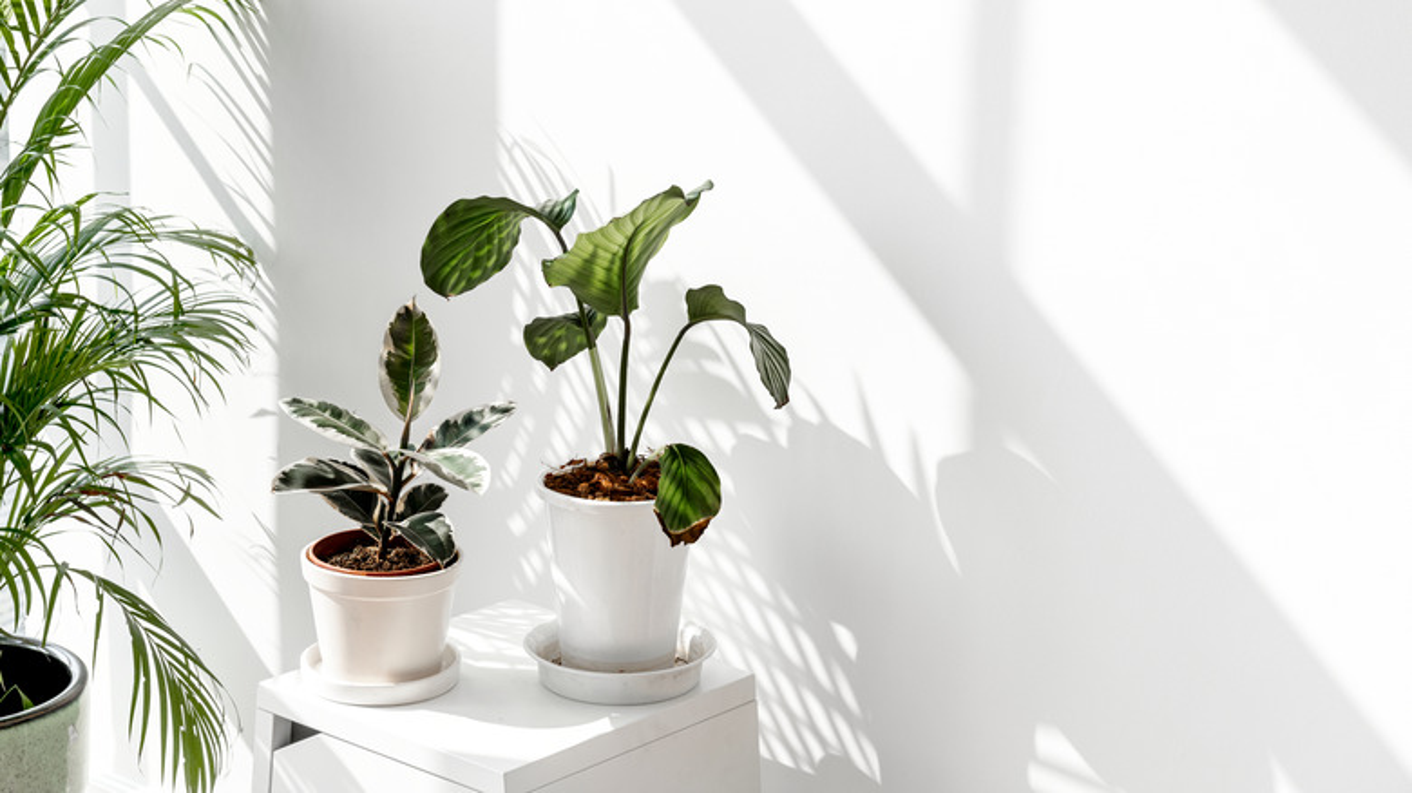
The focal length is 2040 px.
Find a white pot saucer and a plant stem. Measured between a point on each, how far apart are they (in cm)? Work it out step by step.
White pot saucer: at (620, 681), depth ≈ 186.0 cm
Plant stem: at (594, 363), depth ≈ 189.7 cm
Gap across the image ≈ 29.3 cm
Depth gap = 189.7 − 186.0 = 3.7 cm
Straight-line distance = √(gap across the image² + depth gap²) = √(29.3² + 3.7²) = 29.5 cm
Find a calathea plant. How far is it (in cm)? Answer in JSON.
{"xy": [596, 301], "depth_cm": 180.4}
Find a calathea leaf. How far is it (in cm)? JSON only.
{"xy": [621, 252], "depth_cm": 176.9}
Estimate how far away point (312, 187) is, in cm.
242.5
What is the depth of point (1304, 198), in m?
1.697
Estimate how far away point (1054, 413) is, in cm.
184.3
